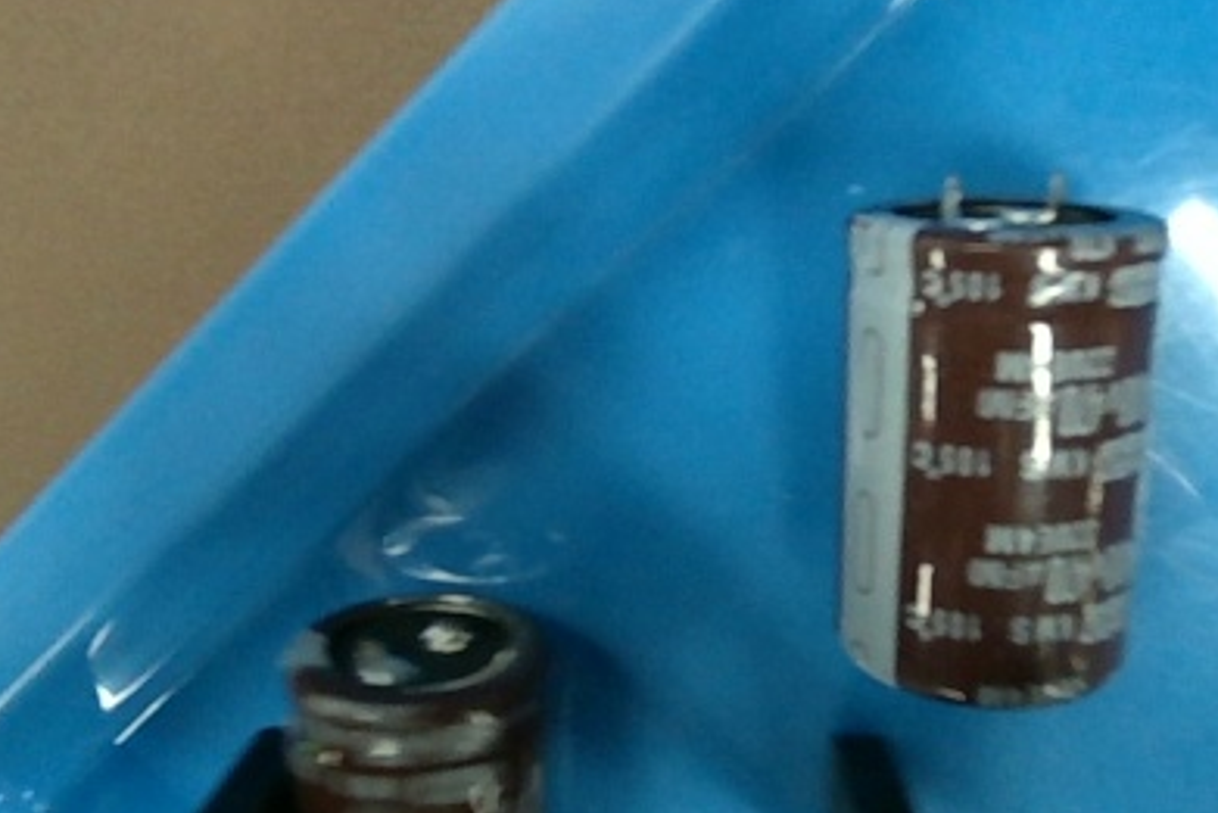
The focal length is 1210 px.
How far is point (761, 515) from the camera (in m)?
0.14
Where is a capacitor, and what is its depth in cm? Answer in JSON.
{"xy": [1001, 316], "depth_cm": 10.5}
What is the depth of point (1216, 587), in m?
0.14
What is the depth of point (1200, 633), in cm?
13.8
